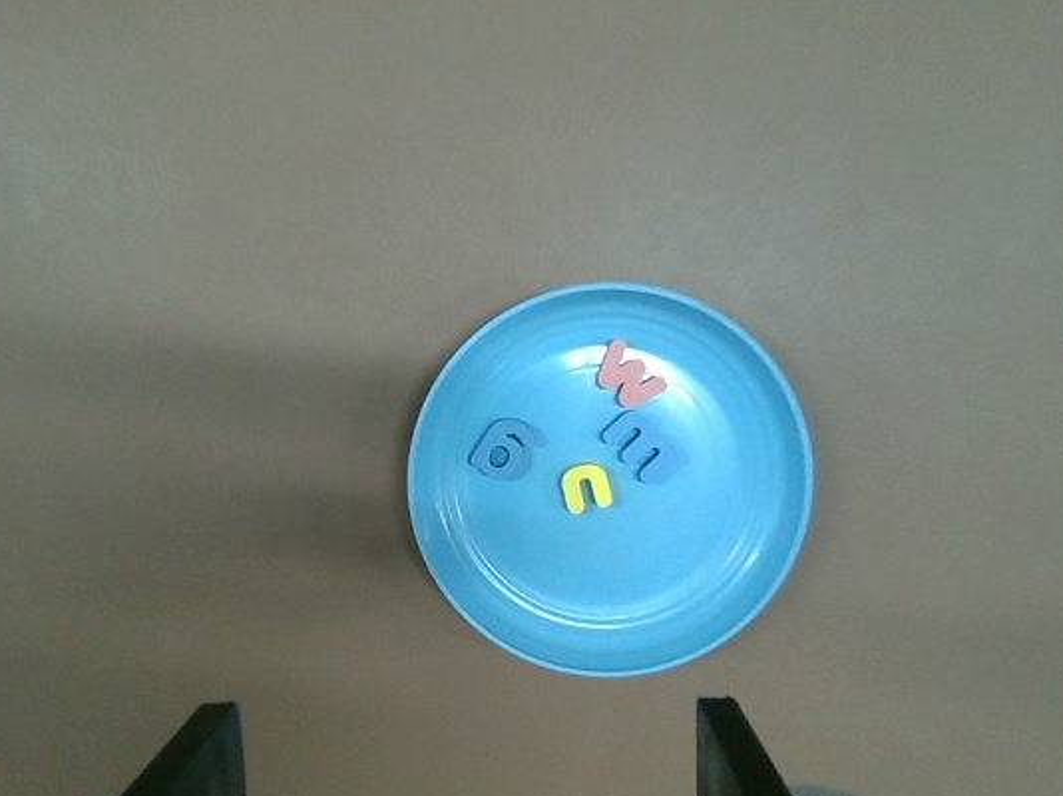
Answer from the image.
How far away does the blue plate sit from the point where this was shot? Round it. -> roughly 39 cm
Wider than 40 cm? I mean the blue plate. Yes or no? -> no
